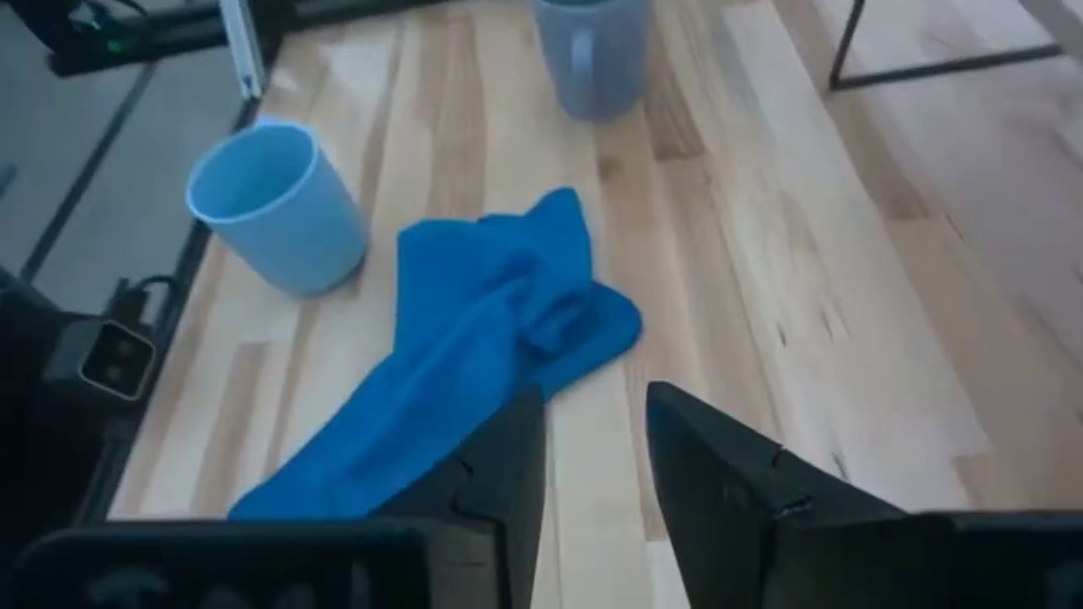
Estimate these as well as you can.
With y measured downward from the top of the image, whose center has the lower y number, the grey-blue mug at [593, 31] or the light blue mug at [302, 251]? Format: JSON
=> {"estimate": "the grey-blue mug"}
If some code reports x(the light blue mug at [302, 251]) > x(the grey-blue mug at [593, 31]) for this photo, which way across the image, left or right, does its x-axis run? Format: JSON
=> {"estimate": "left"}
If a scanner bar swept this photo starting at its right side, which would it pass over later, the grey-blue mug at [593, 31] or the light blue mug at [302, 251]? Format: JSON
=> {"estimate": "the light blue mug"}
